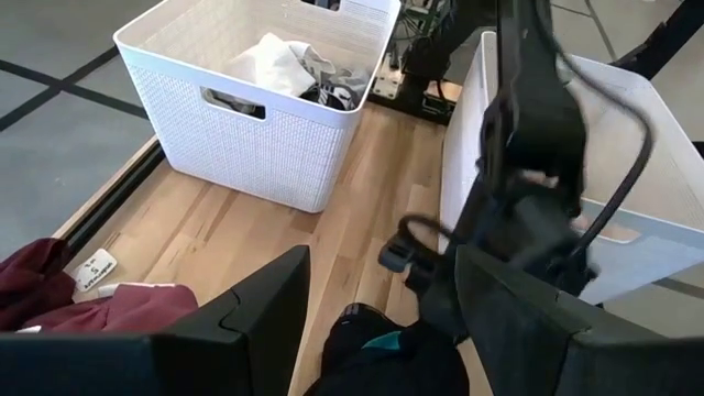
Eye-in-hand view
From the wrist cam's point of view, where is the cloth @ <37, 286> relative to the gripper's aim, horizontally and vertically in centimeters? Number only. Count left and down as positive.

+32.8, +14.6

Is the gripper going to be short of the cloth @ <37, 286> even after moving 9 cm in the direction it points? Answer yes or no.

yes

